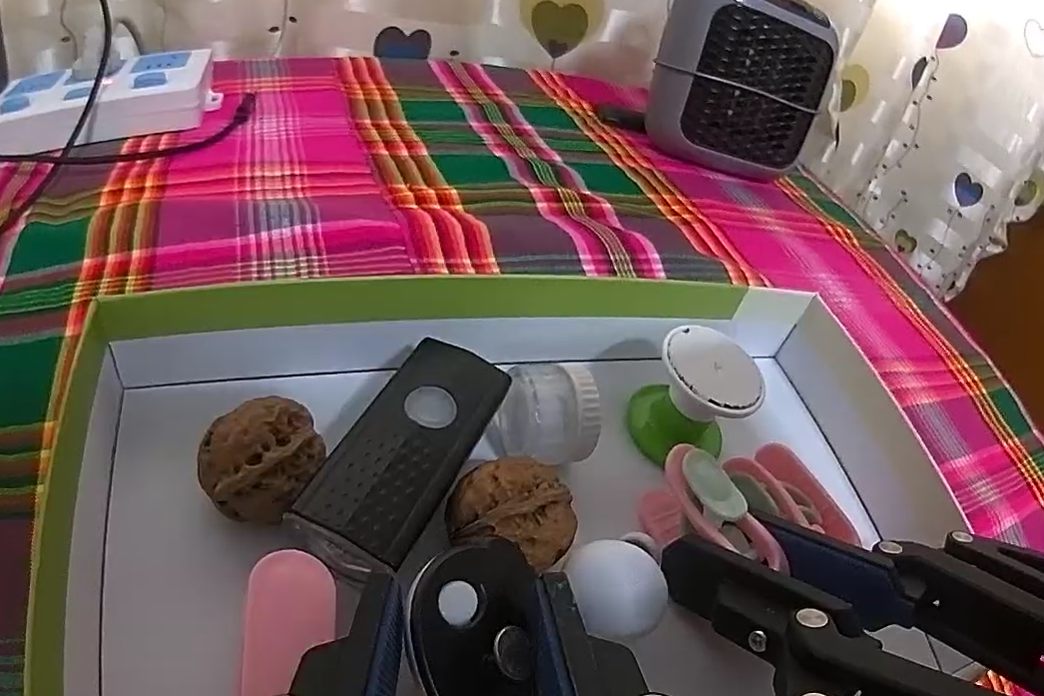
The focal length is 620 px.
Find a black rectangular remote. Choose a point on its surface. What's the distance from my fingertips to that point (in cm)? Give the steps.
Where the fingertips would meet: at (462, 596), depth ≈ 13.1 cm
Black rectangular remote: at (410, 445), depth ≈ 14.0 cm
Forward = object depth − fingertip depth = 14.0 − 13.1 = 0.9 cm
Right of the fingertips ≈ -1.2 cm
Down from the fingertips ≈ -3.3 cm
Straight-line distance = √(forward² + right² + down²) = √(0.9² + (-1.2)² + (-3.3)²) = 3.6 cm
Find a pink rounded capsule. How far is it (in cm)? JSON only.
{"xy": [286, 615], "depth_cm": 10.8}
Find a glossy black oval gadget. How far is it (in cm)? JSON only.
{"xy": [481, 667], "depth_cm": 11.2}
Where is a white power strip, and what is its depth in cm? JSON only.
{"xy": [158, 99], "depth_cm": 25.2}
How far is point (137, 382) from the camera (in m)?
0.158
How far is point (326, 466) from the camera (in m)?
0.132
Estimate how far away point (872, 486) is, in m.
0.179
